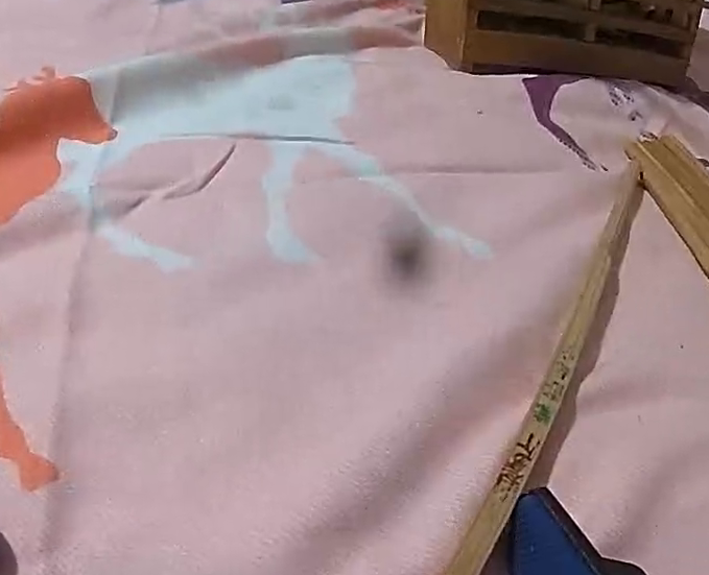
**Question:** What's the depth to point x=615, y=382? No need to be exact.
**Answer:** about 15 cm

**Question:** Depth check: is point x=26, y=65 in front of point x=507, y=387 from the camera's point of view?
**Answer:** no

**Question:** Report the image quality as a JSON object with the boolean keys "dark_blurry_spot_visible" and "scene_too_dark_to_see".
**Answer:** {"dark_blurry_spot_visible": true, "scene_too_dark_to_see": false}

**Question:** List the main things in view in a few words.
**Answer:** pink printed cloth, wooden slatted object, wooden sticks, blue object

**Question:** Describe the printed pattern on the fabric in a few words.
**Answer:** colourful animal silhouettes

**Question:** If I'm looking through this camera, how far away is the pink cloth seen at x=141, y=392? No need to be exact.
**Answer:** about 13 cm

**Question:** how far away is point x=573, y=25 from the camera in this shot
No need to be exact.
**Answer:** about 29 cm

